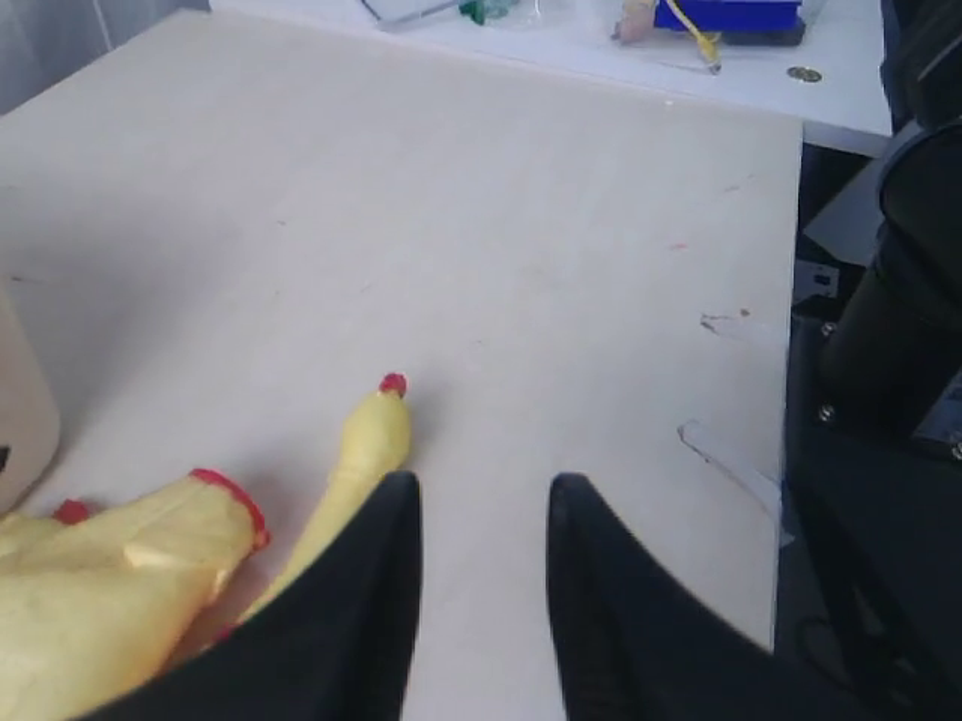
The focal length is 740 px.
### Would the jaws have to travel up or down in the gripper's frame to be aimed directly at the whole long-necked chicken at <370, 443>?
down

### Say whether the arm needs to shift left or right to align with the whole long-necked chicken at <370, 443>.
left

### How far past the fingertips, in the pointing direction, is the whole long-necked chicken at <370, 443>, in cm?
23.1

